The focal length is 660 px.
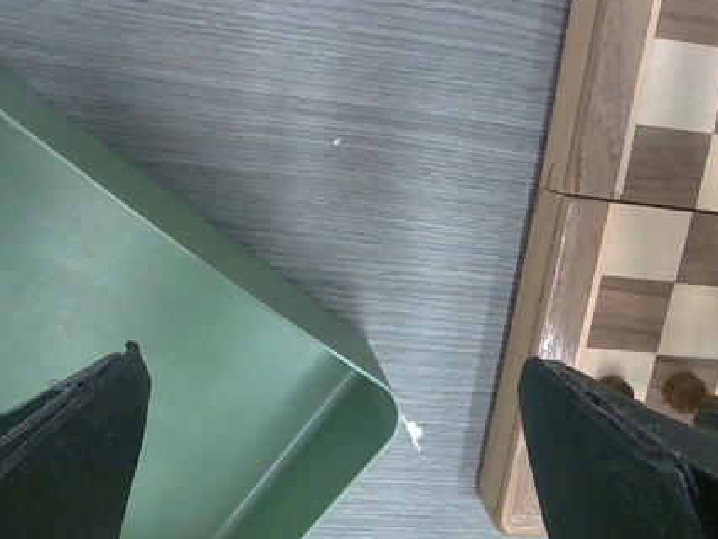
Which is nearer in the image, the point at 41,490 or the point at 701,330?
the point at 41,490

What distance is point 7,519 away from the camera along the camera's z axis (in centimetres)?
8.4

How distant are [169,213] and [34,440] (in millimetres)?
133

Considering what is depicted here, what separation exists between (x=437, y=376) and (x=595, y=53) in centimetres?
13.9

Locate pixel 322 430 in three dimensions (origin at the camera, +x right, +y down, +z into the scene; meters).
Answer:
(-0.015, 0.066, 0.268)

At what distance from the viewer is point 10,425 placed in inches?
3.85

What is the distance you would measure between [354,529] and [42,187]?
0.633 ft

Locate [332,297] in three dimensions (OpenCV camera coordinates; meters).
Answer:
(-0.010, 0.011, 0.266)

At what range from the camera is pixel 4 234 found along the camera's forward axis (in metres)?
0.245

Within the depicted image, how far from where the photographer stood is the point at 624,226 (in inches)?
9.73

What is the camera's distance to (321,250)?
261 millimetres

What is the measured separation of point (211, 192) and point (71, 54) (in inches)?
2.67

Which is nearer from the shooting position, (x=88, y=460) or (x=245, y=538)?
(x=88, y=460)

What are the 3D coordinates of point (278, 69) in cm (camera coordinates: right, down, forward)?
(-2.9, -7.3, 24.4)

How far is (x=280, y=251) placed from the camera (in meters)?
0.259

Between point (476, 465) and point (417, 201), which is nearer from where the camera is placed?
point (417, 201)

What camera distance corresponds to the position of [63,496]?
0.102 metres

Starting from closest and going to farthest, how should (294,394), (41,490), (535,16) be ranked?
(41,490) → (535,16) → (294,394)

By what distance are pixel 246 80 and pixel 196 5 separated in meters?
0.030

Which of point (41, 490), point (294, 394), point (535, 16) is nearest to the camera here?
point (41, 490)

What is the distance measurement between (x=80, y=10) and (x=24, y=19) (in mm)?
19

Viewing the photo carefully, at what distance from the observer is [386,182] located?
0.258 metres

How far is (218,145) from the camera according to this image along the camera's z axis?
0.247 m
